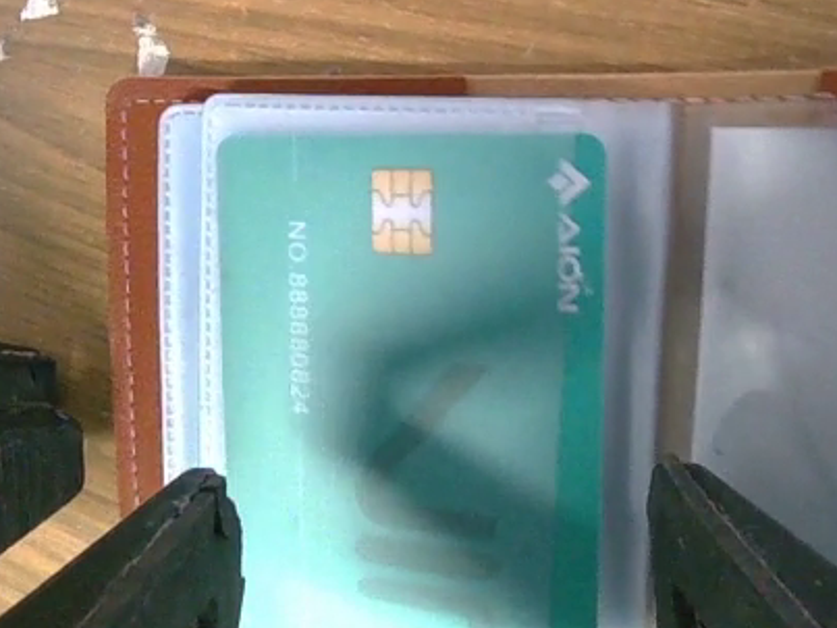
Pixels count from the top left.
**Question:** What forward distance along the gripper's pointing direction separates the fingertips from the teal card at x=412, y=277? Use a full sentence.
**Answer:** Depth-wise, along the approach, the teal card at x=412, y=277 lies in front of the fingers by 2.1 cm.

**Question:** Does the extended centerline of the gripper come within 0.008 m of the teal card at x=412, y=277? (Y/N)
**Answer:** N

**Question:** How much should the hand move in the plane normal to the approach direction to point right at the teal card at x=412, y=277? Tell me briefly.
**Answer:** Move the gripper 0.4 cm left and 2.0 cm up.

